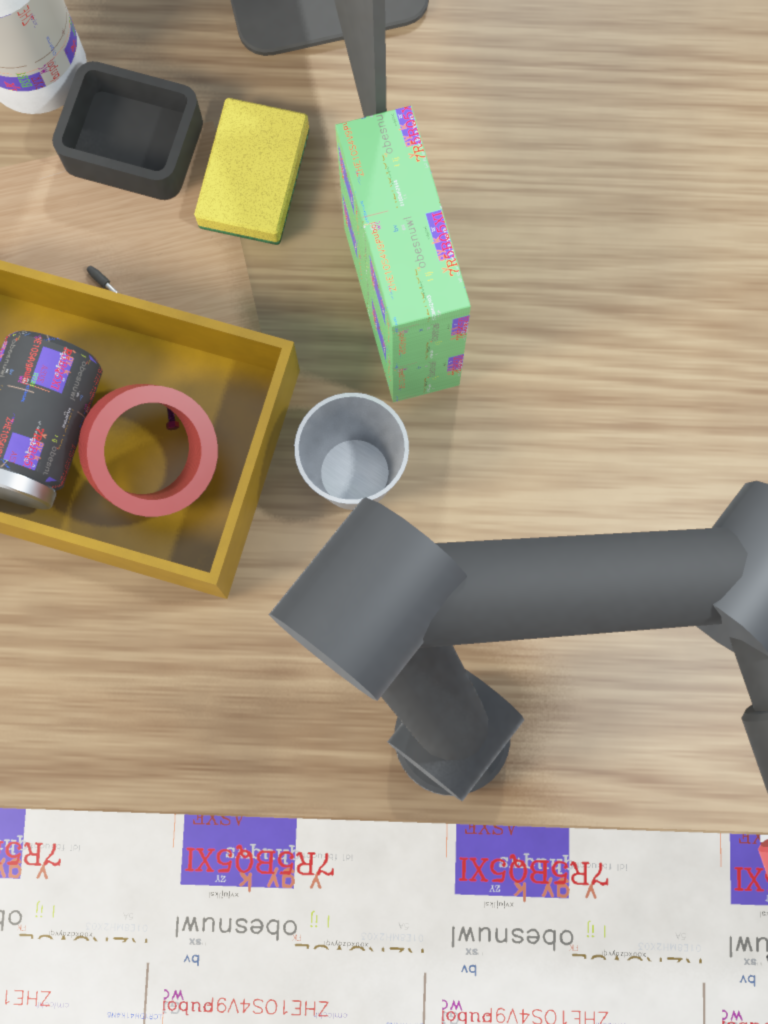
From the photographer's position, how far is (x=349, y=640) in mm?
694

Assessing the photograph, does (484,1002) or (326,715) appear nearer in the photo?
(326,715)

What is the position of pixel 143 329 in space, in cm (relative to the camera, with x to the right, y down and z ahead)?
(-19.8, -15.0, 122.0)

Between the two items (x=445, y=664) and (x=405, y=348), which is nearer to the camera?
(x=445, y=664)

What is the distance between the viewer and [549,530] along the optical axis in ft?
3.94

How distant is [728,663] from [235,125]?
0.60 metres

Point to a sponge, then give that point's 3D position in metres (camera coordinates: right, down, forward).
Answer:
(252, 171), at (-0.110, -0.285, 1.238)

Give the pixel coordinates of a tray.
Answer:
(128, 130)

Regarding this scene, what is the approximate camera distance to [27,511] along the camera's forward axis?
120.5 cm

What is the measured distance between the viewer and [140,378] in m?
1.23

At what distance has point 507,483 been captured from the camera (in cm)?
121.0

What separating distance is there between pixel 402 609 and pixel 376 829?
1.15 metres

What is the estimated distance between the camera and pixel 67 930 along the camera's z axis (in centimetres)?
177.8

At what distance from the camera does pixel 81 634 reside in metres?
1.19

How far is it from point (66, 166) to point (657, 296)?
510mm

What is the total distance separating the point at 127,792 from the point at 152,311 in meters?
0.38

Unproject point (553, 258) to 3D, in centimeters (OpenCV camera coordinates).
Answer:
(14.3, -21.4, 124.9)

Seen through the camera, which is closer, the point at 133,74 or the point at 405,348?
the point at 405,348

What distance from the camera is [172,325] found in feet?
3.88
